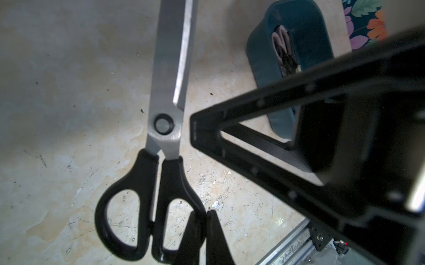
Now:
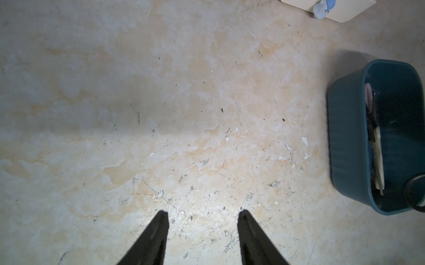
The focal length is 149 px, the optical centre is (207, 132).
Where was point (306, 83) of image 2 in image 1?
[223, 47]
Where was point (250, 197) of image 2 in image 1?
[202, 180]
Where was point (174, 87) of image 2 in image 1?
[72, 109]
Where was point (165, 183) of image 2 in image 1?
[108, 211]
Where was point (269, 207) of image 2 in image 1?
[224, 180]
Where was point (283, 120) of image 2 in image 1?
[211, 94]
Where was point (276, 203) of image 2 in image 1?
[230, 172]
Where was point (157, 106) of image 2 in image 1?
[61, 139]
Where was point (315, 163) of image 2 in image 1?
[255, 121]
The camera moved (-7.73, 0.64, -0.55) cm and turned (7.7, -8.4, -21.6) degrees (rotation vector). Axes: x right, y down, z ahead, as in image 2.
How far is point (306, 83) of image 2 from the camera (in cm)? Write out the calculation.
Same point in image 1: (223, 47)
Lens distortion: small, but non-square pixels can throw off triangulation
Depth ≈ 29.1 cm
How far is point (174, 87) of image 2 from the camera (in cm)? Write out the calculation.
Same point in image 1: (72, 109)
Lens distortion: small
Corrected for the turn = (72, 109) rotated by (-7.7, 8.4, 21.6) degrees = (122, 92)
Shift in x = 122 − 174 = -52 px
Pixels from centre = 122 − 207 = -85 px
Depth = (focal length × move right − pixels from centre × move ahead) / shift = (149 × (-7.73) − (-85) × (-0.55)) / (-52) = (-1151.77 − 46.75) / (-52) = -1198.52 / (-52) = 23.0 cm
